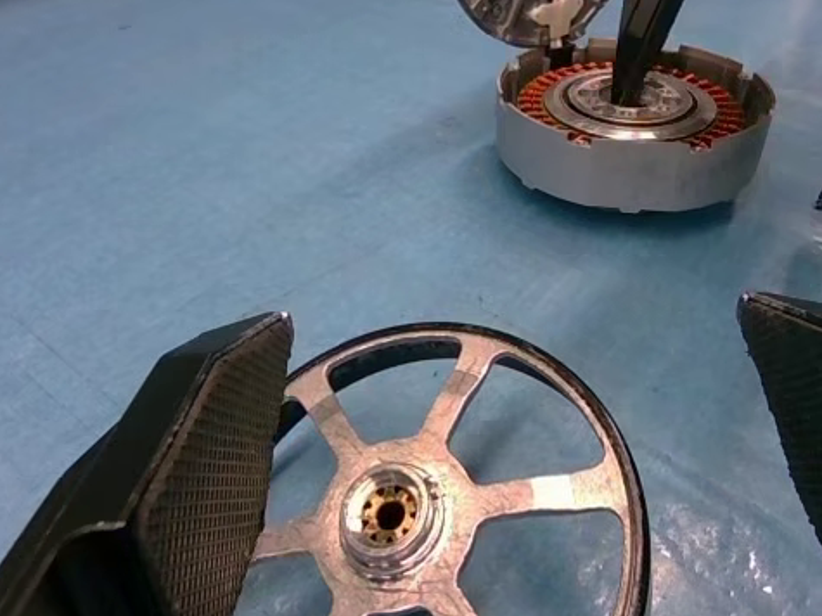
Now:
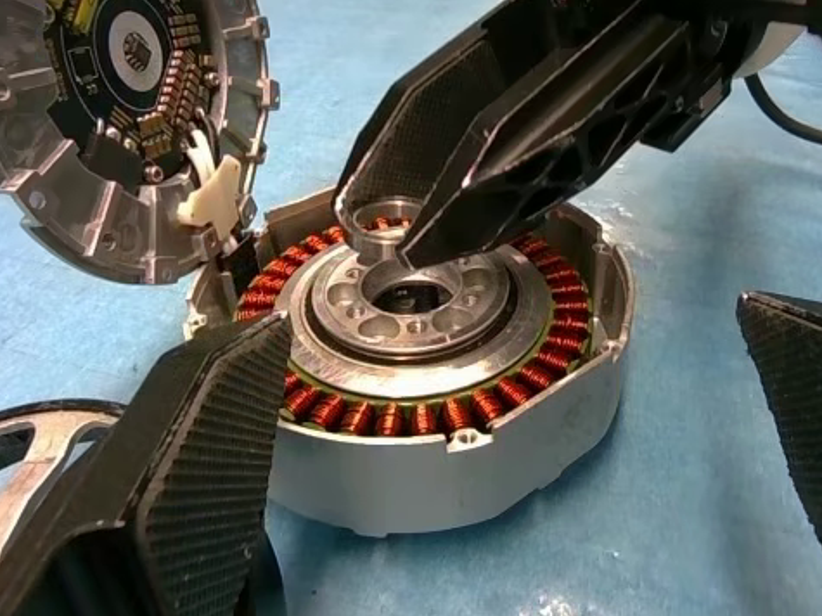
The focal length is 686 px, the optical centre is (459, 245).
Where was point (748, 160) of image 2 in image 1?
out of view
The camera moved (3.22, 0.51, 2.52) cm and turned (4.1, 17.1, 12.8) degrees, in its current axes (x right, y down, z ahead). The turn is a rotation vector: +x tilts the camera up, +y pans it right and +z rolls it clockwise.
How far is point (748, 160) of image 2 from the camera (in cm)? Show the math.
Same point in image 1: out of view, so can't triangulate
Depth ≈ 27.7 cm
